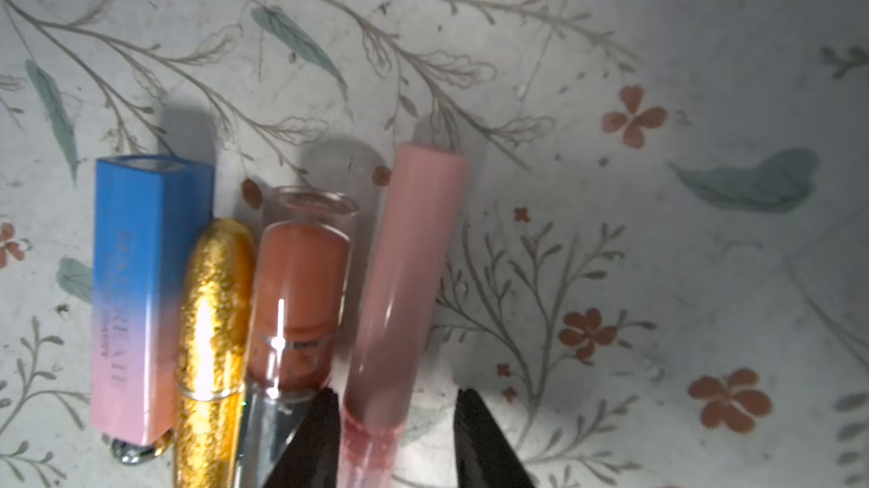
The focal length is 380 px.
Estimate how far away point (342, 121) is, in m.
0.097
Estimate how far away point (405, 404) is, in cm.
9.3
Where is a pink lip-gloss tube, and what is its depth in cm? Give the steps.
Location: (375, 361)
Edge pixels: (356, 338), (421, 353)
Size in the image = √((421 - 356)² + (353 - 338)²) = 67 px
Physical size ≈ 1.6 cm
Distance = focal length · physical size / size in the image = 380 · 1.6 / 67 = 9.1 cm
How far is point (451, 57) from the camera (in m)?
0.090
